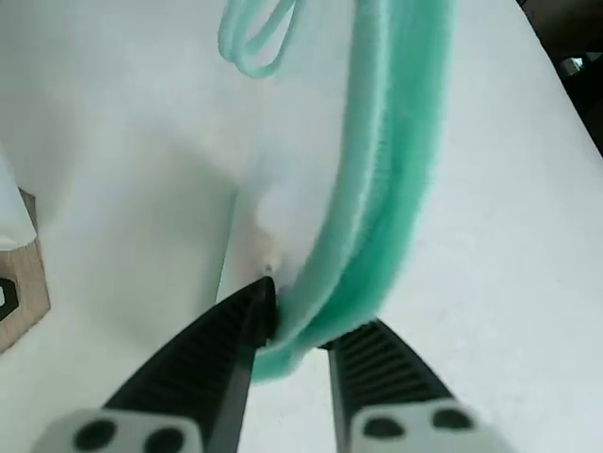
**Question:** Give me the range from the camera to pixel (x=408, y=271). (Unit: cm)
**Answer:** About 31.8cm from the camera.

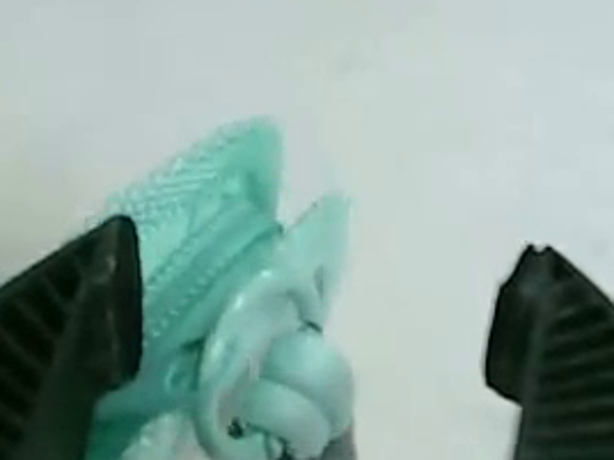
**Question:** Give me the range from the camera to pixel (x=145, y=69). (Unit: cm)
**Answer:** About 31.6cm from the camera.

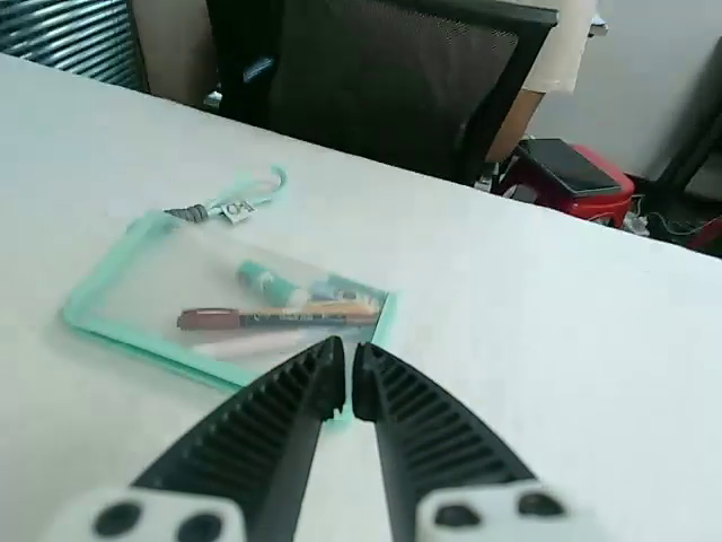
**Question:** Give me the range from the camera to pixel (x=304, y=229). (Unit: cm)
**Answer:** About 44.2cm from the camera.

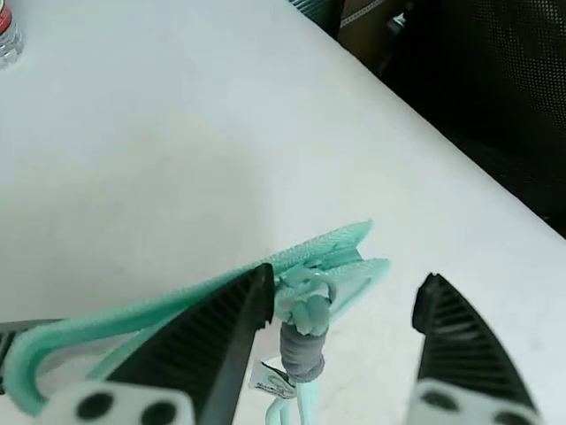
**Question:** Give me the range from the camera to pixel (x=202, y=250). (Unit: cm)
**Answer:** About 34.6cm from the camera.

